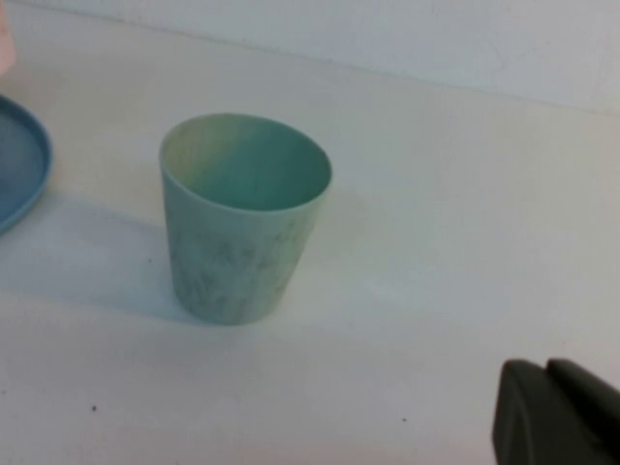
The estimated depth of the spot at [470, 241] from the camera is 15 inches.
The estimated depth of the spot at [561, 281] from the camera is 15 inches.
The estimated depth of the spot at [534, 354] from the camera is 13 inches.
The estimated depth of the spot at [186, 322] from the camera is 11 inches.
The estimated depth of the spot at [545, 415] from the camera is 4 inches.
